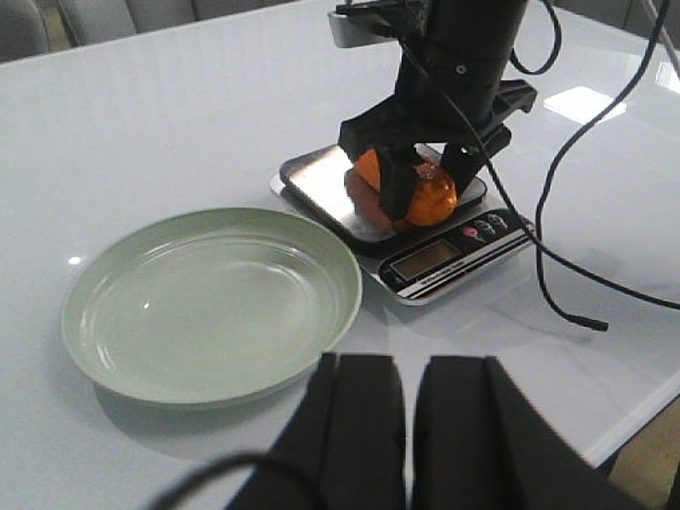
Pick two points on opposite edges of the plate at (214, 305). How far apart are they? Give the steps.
True size ≈ 19.2 cm
Edge pixels: (63, 331), (360, 282)
Size in pixels = √((360 - 63)² + (331 - 282)²) = 301 px
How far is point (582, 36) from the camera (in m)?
0.945
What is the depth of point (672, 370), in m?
0.452
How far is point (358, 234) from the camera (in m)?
0.491
